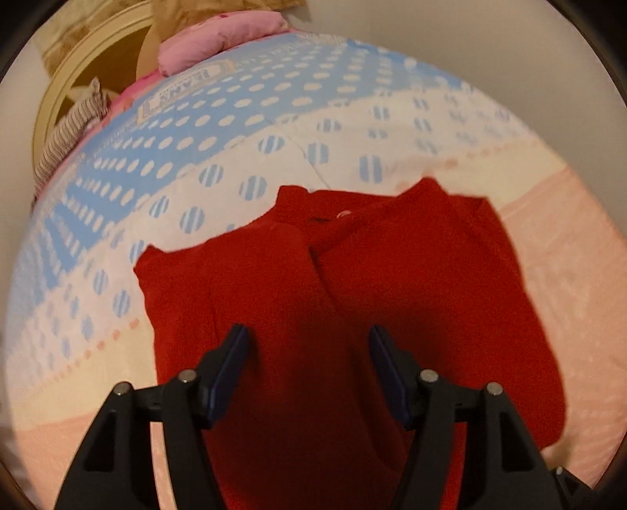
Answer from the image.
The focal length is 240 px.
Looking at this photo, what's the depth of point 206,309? 144 mm
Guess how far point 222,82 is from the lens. 383 mm
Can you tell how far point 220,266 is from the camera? 156 mm
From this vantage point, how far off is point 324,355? 121 mm
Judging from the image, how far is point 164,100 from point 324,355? 691 mm
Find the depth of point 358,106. 249 mm
